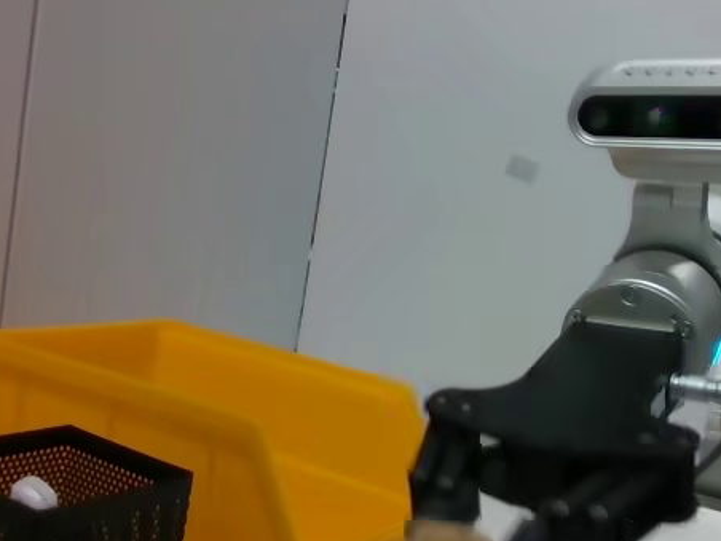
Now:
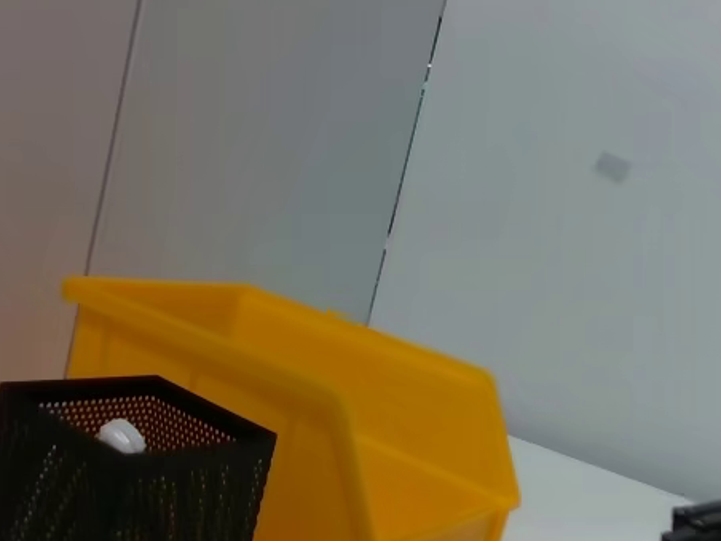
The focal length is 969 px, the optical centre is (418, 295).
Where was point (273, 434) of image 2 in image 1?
[189, 473]
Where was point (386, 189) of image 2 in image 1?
[304, 208]
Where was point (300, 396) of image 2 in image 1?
[218, 431]
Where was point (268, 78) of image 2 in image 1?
[171, 112]
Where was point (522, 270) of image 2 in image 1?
[444, 277]
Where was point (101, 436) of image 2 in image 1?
[12, 495]
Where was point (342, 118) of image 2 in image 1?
[251, 144]
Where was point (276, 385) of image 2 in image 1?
[194, 422]
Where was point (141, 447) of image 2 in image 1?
[53, 502]
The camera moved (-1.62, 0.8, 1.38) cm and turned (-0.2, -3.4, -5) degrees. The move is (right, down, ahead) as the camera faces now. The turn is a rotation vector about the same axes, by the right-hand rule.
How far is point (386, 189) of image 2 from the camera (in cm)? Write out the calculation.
Match in image 1: (304, 208)
Lens distortion: small
Corrected for the turn = (304, 208) rotated by (0.2, 3.4, 5) degrees = (370, 198)
Parallax in x = 370 − 386 = -16 px
Pixels from centre = 370 − 418 = -48 px
Depth = (focal length × move right − pixels from centre × move ahead) ÷ parallax = (969 × (-1.62) − (-48) × 1.38) ÷ (-16) = (-1569.78 − (-66.24)) ÷ (-16) = -1503.54 ÷ (-16) = 94.0 cm
